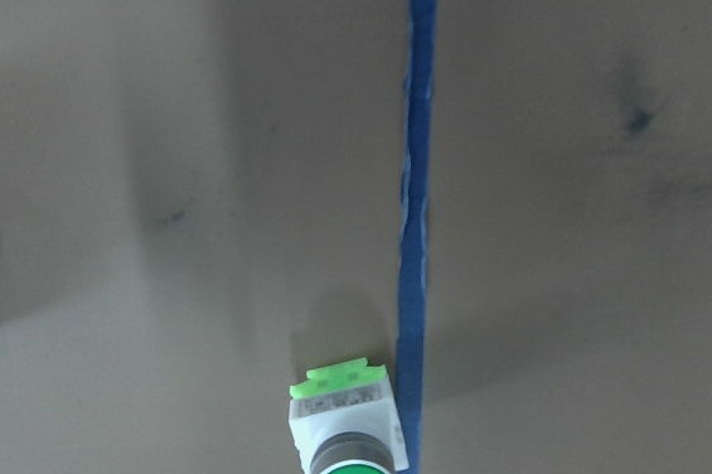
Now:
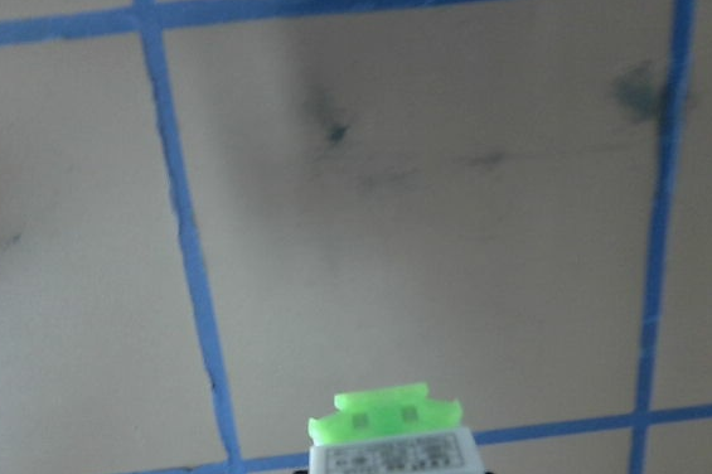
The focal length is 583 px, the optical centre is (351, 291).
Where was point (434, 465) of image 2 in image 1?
moved
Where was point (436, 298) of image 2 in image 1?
[706, 347]
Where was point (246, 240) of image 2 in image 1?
[487, 251]
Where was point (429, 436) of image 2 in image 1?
moved
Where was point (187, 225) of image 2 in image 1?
[415, 224]
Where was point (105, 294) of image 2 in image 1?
[286, 307]
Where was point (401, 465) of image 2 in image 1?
moved
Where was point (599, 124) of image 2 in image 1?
out of view
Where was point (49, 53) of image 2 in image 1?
out of view
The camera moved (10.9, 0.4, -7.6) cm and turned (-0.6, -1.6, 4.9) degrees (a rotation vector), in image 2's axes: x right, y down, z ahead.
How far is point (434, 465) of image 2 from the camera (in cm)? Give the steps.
In image 1: it moved, so can't triangulate
Depth ≈ 13.3 cm
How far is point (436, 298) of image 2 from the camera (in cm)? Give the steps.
In image 1: (706, 347)
Lens distortion: small
With the camera's turn undone = (706, 347) rotated by (0.6, 1.6, -4.9) degrees = (732, 310)
Disparity in x = 732 − 436 = 296 px
Pixels from centre = 732 − 351 = 381 px
Depth = (focal length × move right − pixels from centre × move ahead) ÷ disparity = (583 × 10.9 − 381 × (-7.6)) ÷ 296 = (6354.7 − (-2895.6)) ÷ 296 = 9250.3 ÷ 296 = 31.3 cm
